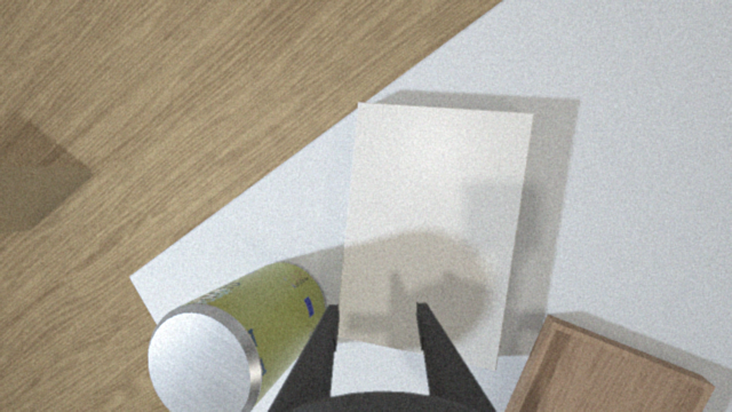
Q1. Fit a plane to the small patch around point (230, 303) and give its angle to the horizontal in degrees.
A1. 90

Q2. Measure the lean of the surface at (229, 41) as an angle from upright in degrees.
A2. 90

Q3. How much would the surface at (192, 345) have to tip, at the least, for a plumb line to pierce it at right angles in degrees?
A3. 0

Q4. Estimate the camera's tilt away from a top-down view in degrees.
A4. 15

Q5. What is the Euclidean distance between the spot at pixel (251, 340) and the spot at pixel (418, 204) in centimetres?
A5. 13.6

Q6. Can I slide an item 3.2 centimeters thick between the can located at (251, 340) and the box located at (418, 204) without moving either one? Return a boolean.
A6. false

